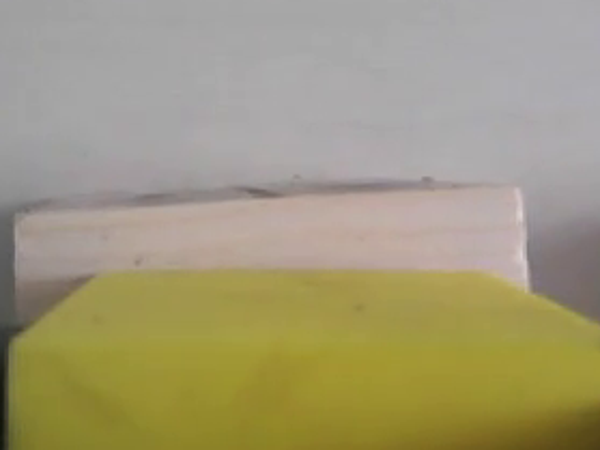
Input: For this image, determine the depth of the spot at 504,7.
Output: 24.6 cm
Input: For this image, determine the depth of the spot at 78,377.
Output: 10.1 cm
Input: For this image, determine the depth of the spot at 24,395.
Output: 10.1 cm
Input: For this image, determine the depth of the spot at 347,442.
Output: 10.2 cm
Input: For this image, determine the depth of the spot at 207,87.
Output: 23.8 cm
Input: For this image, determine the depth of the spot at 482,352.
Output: 10.3 cm
